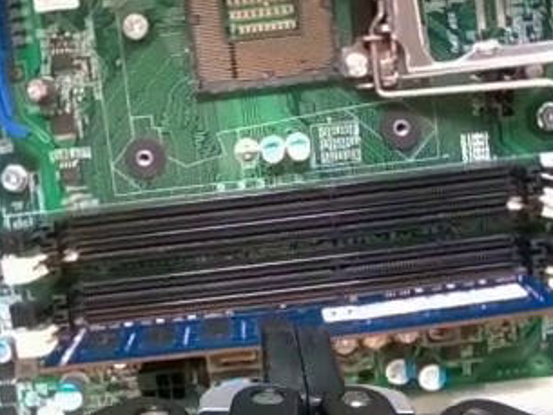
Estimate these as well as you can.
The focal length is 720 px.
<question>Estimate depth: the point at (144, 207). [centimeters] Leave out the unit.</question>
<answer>20</answer>
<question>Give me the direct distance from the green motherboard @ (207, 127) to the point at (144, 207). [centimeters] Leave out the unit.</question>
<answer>3</answer>
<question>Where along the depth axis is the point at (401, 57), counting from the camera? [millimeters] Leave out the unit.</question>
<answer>201</answer>
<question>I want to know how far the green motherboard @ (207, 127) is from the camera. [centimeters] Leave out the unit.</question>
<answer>21</answer>
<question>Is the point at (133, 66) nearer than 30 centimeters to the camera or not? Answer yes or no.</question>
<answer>Yes</answer>
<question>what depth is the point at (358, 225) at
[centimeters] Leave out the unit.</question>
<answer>21</answer>
